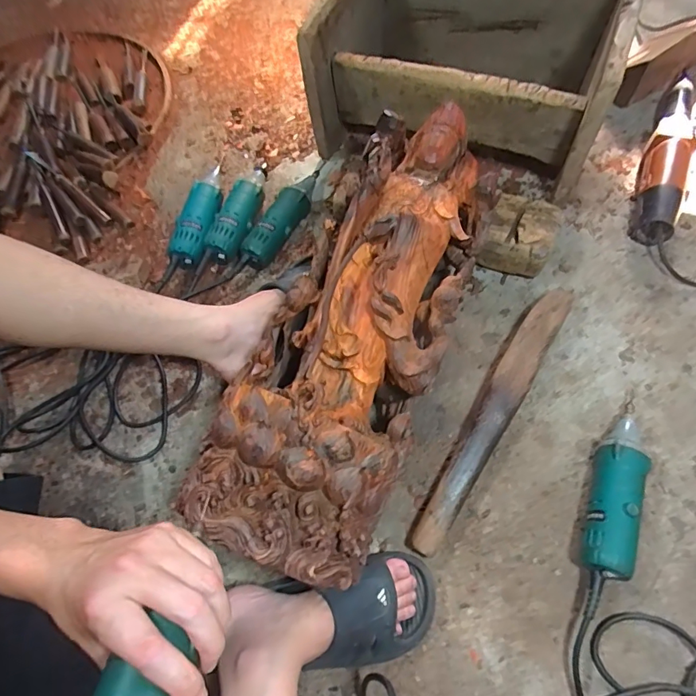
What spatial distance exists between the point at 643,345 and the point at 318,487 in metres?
0.504

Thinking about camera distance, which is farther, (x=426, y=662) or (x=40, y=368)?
(x=40, y=368)

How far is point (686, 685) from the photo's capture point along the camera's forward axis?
0.470m

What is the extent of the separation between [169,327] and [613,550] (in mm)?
554

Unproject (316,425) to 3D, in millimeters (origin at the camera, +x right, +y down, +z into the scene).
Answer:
(-30, 74, 431)

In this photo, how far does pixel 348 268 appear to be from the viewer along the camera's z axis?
0.536 m

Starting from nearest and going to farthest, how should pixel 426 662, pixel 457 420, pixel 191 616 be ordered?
pixel 191 616
pixel 426 662
pixel 457 420

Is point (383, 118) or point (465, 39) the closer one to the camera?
point (383, 118)

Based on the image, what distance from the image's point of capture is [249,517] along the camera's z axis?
0.435 m

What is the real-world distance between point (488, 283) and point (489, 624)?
1.495ft

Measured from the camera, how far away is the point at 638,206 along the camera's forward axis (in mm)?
711

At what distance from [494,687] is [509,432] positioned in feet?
0.933

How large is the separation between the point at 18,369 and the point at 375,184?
0.604 m

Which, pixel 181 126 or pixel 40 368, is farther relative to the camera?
pixel 181 126

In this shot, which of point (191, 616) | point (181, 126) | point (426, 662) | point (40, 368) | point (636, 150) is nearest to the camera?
point (191, 616)

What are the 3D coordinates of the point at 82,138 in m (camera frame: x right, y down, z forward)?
(-0.503, -0.398, 0.861)

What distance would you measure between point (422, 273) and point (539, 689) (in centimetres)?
47.3

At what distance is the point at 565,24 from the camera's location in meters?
0.734

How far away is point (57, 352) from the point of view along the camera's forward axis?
70.3 cm

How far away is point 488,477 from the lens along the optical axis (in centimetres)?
57.5

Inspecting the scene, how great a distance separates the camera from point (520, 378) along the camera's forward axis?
580 mm

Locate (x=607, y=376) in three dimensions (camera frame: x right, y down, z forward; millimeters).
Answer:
(355, 39, 621)

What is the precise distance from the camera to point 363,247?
0.528 m
